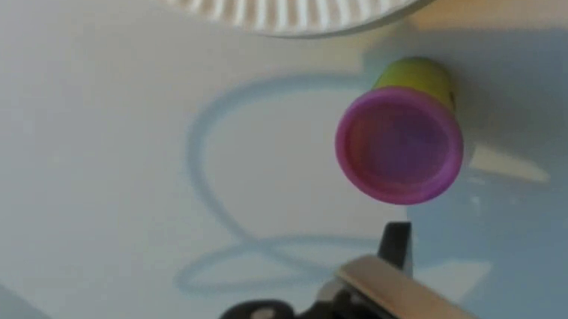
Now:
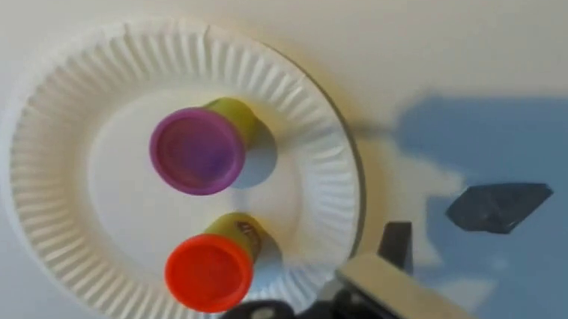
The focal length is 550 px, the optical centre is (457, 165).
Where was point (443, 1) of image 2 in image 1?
out of view
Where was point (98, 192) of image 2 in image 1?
out of view
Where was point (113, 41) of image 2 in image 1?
out of view
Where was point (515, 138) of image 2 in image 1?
out of view
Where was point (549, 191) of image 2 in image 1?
out of view
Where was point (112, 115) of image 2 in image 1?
out of view
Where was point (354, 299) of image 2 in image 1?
on the gripper
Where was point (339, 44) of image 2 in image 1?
out of view
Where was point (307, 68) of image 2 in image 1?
out of view
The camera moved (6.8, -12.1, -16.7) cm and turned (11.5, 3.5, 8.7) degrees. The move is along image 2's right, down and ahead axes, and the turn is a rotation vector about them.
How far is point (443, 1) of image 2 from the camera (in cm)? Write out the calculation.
Same point in image 1: out of view, so can't triangulate
Estimated depth ≈ 33.6 cm
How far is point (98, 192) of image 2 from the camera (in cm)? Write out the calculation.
Same point in image 1: out of view, so can't triangulate
Estimated depth ≈ 36.5 cm
